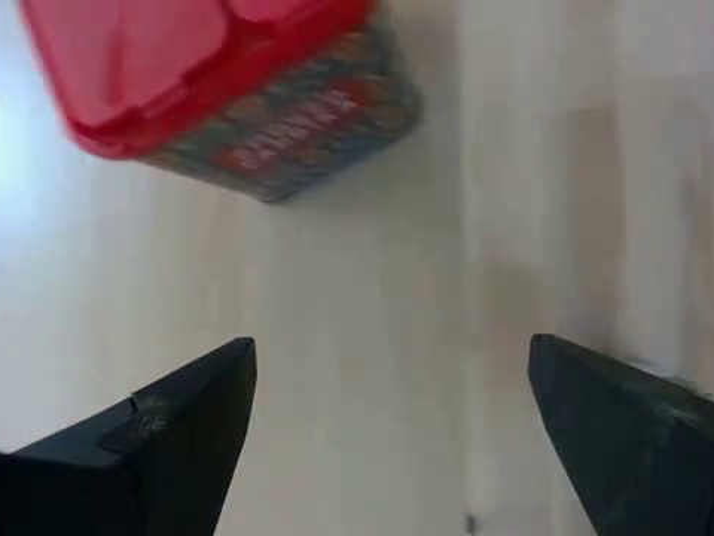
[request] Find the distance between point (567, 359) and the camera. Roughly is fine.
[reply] approximately 9 centimeters
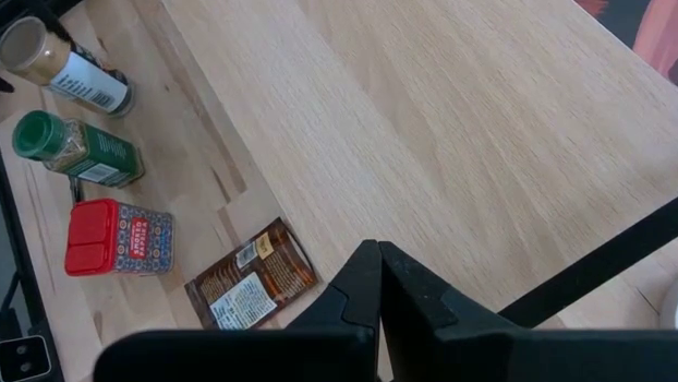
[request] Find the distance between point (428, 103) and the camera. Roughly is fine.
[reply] approximately 20 centimeters
